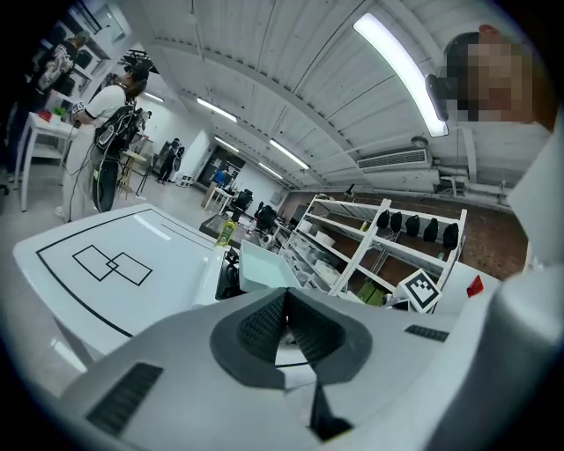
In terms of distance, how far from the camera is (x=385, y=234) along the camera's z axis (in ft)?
6.265

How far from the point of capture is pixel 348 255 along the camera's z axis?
2.463 meters

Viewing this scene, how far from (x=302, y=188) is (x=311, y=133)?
2.746 m

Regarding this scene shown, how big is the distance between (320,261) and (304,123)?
2690mm

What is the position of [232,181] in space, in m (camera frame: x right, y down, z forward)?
(-1.986, -1.627, 4.711)

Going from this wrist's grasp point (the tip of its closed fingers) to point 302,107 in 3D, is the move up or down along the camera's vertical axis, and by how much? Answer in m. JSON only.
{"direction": "up", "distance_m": 2.006}

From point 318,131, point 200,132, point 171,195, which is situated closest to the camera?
point 318,131

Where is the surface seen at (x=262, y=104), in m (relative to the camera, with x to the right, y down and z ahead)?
(-0.490, -2.607, 2.278)

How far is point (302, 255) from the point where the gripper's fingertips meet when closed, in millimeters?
2539

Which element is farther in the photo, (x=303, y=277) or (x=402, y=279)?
(x=303, y=277)

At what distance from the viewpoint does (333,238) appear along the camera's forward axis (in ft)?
9.930

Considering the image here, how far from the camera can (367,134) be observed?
5.652 feet

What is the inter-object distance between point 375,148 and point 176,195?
491.8 cm

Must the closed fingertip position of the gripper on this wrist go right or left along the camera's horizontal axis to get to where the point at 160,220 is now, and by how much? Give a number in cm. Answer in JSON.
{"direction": "left", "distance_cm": 51.9}

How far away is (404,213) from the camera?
1264mm

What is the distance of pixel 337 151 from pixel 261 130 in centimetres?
229.3

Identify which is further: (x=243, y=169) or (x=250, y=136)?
(x=243, y=169)

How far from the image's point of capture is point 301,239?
113.23 inches

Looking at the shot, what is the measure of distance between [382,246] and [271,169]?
4357 mm

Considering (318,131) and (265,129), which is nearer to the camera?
(318,131)

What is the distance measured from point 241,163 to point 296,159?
8.466 feet

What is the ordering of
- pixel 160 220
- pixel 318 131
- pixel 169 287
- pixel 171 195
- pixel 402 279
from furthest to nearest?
pixel 171 195 > pixel 318 131 > pixel 402 279 > pixel 160 220 > pixel 169 287

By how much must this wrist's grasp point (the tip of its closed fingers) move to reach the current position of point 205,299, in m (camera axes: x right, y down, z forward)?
(-0.145, 0.077, 0.083)

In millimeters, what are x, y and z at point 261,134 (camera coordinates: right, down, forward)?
(-703, -2708, 3502)

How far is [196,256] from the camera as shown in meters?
0.413

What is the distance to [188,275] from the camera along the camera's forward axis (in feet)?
1.016

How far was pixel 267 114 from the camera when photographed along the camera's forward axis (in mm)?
2544
